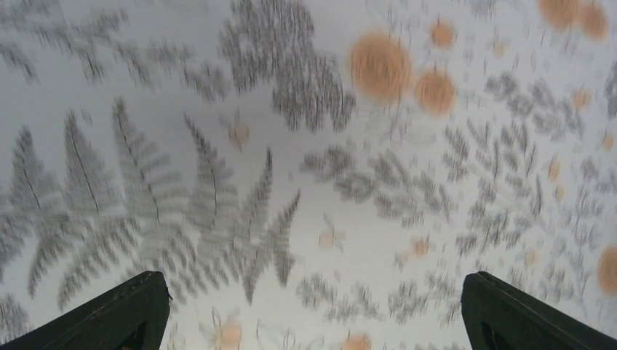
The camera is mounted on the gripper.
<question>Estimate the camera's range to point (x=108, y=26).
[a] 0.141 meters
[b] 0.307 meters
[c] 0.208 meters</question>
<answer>a</answer>
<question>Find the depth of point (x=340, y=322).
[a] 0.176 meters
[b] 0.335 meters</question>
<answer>a</answer>
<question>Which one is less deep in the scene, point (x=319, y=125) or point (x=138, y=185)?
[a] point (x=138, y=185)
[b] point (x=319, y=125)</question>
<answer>a</answer>
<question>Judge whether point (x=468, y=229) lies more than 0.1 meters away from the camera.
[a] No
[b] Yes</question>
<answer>b</answer>
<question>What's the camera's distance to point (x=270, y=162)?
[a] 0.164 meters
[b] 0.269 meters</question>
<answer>a</answer>
